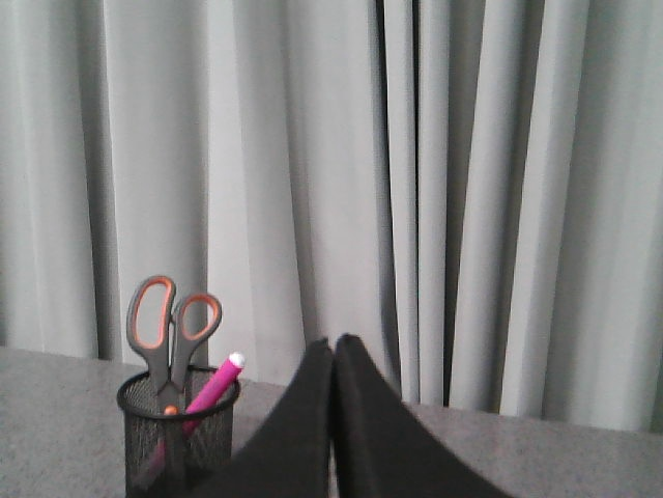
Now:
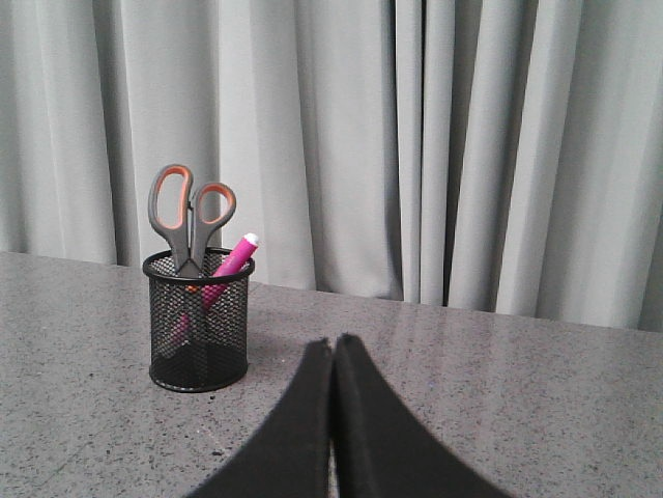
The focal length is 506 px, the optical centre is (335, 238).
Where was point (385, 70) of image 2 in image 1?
[378, 160]
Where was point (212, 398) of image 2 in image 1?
out of view
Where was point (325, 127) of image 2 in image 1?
[317, 215]
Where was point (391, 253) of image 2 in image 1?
[387, 345]
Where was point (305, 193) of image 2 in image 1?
[296, 283]
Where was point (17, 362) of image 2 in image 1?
out of view
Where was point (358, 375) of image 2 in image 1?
on the gripper
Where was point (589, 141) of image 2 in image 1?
[589, 233]
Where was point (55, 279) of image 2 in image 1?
[30, 380]
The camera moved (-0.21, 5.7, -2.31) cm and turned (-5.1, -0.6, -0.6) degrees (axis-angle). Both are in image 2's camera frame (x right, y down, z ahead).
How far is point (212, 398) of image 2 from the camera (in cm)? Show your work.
Match in image 1: out of view, so can't triangulate
Depth by eye ≈ 39.8 cm
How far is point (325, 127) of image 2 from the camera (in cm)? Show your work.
Match in image 1: (317, 215)
Lens distortion: small
Without the rotation = (317, 215) rotated by (5.1, 0.6, 0.6) degrees = (323, 169)
Disparity in y = 169 − 127 = 42 px
Pixels from centre = 169 − 238 = -69 px
Depth = (focal length × move down − pixels from centre × move ahead) ÷ disparity = (506 × 5.7 − (-69) × (-2.31)) ÷ 42 = (2884.2 − 159.39) ÷ 42 = 2724.81 ÷ 42 = 64.9 cm
